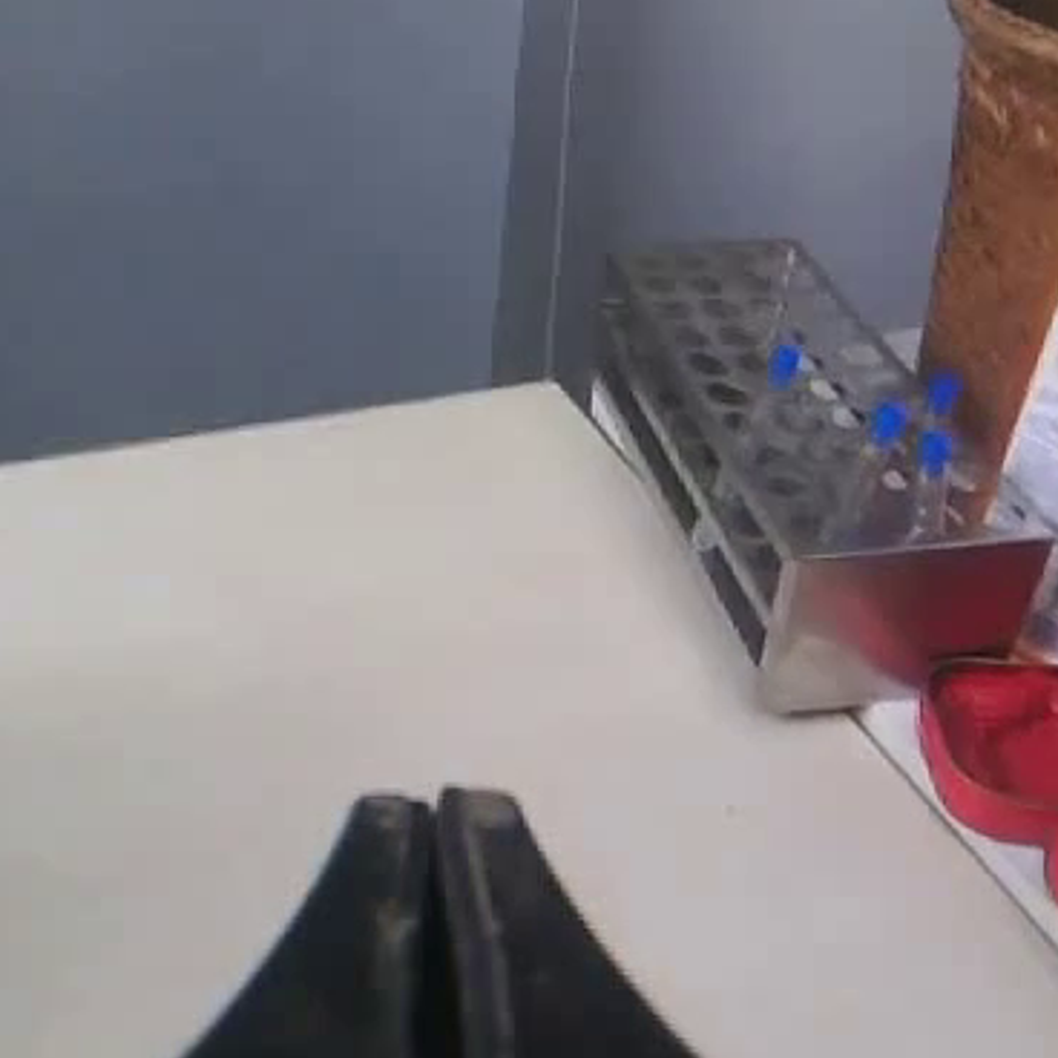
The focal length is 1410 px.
If the wicker basket at pixel <1056, 102> were slid to the test-tube rack at pixel <843, 602>, which way would it move in the image, down or up?
down

Considering only width, is the test-tube rack at pixel <843, 602> too wide to pass between fingers opened to 30 centimetres? Return a boolean.
false

Pick the wicker basket at pixel <1056, 102> as your reference: is the test-tube rack at pixel <843, 602> to the left or to the right in the frame?
left

